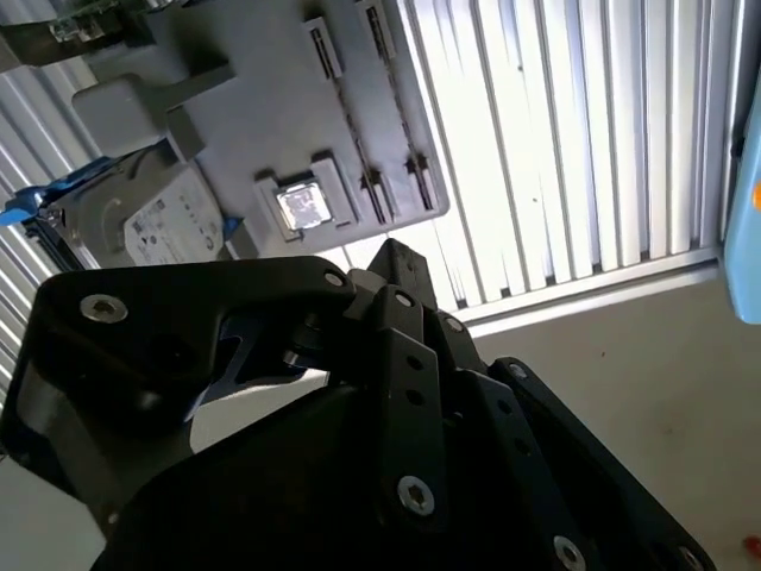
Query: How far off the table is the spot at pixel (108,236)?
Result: about 13.2 centimeters
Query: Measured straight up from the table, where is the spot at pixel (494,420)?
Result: about 29.2 centimeters
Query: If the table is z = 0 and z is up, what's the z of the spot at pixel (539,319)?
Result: about 0.0 centimeters
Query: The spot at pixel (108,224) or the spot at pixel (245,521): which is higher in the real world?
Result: the spot at pixel (245,521)
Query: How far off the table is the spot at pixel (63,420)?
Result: about 30.3 centimeters
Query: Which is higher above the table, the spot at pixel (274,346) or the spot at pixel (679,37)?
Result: the spot at pixel (274,346)
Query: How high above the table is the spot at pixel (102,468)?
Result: about 31.0 centimeters
